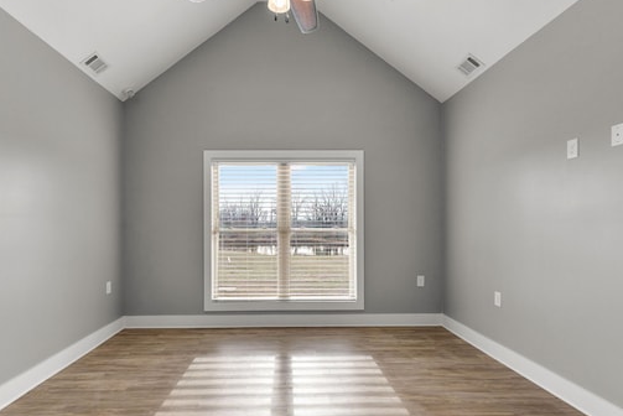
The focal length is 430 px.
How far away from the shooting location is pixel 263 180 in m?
4.82

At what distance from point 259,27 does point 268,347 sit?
3373mm

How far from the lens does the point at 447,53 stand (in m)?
4.05

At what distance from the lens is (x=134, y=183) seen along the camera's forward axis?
15.2ft

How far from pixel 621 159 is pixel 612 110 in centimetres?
28

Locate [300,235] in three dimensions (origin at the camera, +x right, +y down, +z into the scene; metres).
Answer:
(-0.13, 0.32, 4.86)

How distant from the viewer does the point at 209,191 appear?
4704mm

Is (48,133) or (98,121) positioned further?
(98,121)

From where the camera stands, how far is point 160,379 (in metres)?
3.05

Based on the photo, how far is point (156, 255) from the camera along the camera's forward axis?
4610 millimetres

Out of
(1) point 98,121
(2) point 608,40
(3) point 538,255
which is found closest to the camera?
(2) point 608,40

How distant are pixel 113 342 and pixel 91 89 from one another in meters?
2.37

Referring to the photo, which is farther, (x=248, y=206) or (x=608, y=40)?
(x=248, y=206)

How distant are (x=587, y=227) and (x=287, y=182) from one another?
9.51ft

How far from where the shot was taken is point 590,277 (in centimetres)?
266

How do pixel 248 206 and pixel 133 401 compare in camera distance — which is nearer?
pixel 133 401

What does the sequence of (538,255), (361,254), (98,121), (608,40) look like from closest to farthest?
(608,40), (538,255), (98,121), (361,254)

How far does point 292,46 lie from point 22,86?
279 centimetres

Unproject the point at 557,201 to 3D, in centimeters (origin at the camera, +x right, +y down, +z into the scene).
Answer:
(162, -4, 297)

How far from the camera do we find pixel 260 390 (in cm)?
285

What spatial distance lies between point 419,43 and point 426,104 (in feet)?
2.93

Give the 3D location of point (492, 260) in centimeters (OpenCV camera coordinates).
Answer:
(155, 46, 381)

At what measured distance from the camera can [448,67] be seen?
4.22 meters
